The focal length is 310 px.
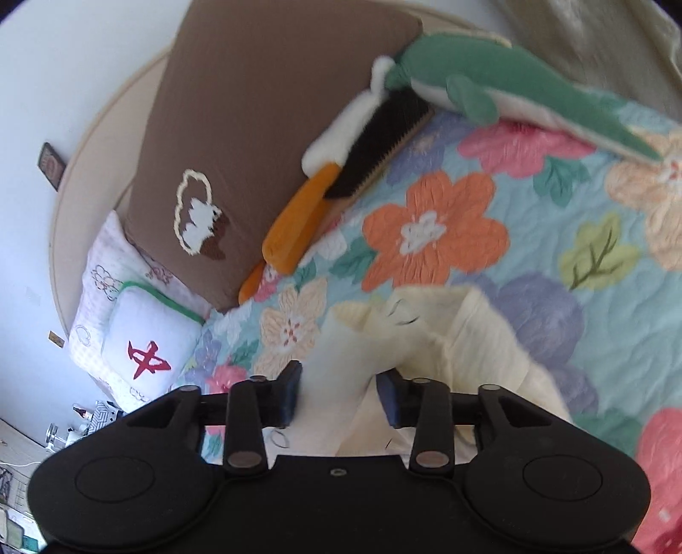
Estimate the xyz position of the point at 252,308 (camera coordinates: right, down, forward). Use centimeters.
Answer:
(-14.3, 2.0, 52.5)

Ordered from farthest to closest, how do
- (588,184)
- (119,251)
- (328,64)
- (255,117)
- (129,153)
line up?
(119,251)
(129,153)
(255,117)
(328,64)
(588,184)

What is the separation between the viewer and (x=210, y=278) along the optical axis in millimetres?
562

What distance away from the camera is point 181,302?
0.688 metres

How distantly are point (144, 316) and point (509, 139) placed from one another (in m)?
0.742

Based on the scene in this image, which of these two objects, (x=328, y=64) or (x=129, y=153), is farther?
(x=129, y=153)

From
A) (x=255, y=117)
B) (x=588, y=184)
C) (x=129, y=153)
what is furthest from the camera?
(x=129, y=153)

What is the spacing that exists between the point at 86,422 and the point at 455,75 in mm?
1905

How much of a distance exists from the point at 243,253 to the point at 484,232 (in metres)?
0.399

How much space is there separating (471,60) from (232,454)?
1.192ft

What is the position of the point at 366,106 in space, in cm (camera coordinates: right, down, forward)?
(4.0, -26.8, 39.0)

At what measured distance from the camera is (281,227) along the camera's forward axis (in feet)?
1.271

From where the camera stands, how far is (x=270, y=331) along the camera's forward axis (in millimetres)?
470

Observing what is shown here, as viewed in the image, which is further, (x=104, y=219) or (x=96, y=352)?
(x=96, y=352)

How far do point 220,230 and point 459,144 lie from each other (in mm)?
385

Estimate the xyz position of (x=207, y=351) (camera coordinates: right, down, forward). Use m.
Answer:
(-0.268, 0.112, 0.610)

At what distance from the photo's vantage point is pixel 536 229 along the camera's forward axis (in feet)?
0.697

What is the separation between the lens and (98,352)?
770mm

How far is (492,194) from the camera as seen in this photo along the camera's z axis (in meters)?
0.257

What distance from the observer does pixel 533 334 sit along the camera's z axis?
184 mm

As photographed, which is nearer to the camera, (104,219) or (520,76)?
(520,76)

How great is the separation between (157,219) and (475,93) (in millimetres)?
545

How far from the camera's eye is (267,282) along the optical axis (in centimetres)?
53.7
